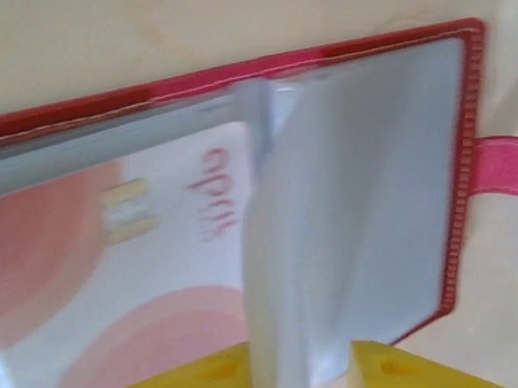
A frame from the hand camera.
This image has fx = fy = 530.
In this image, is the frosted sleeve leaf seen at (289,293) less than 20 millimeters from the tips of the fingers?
No
